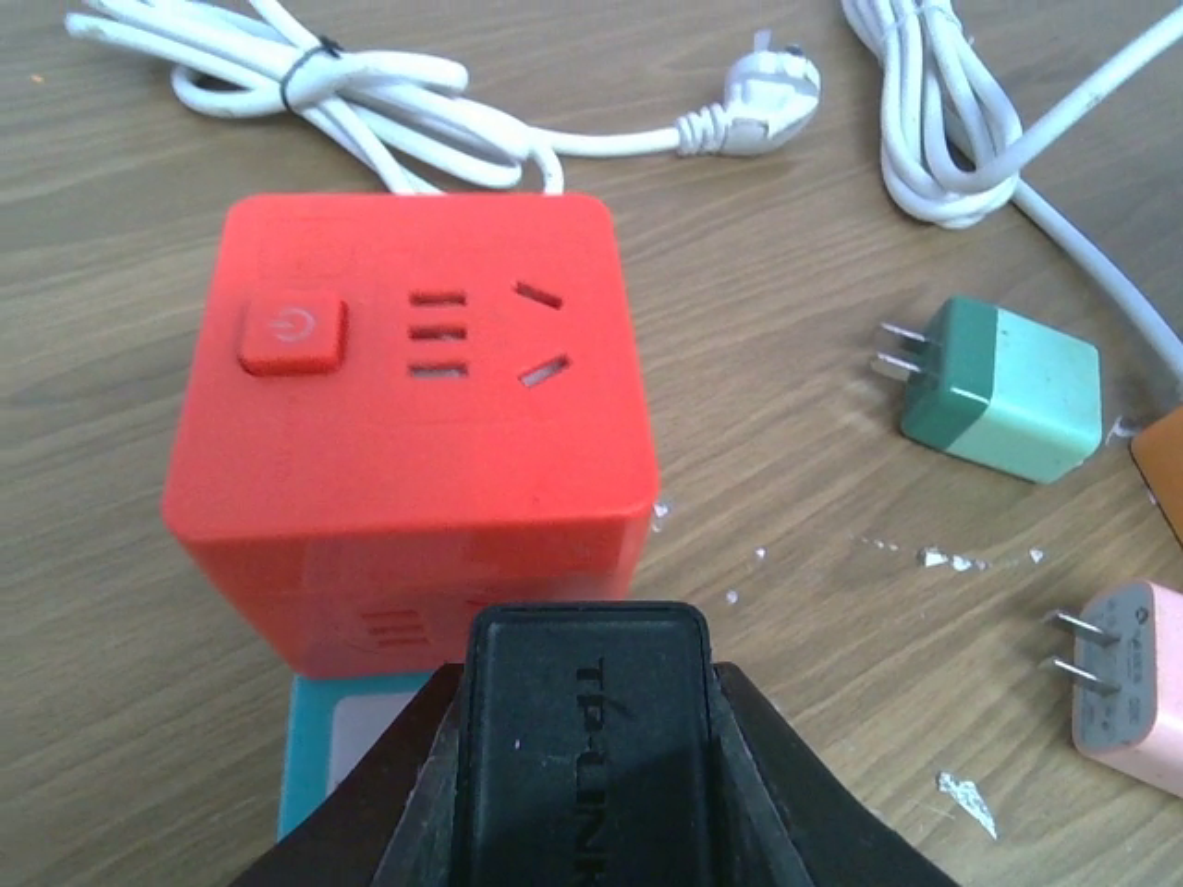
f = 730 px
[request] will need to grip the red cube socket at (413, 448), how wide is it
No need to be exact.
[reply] 6 centimeters or so.
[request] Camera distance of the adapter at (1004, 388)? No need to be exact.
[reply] Depth: 19 centimeters.
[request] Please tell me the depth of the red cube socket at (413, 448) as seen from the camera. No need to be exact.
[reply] About 9 centimeters.
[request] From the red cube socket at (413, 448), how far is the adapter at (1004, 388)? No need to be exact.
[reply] About 17 centimeters, straight-line.
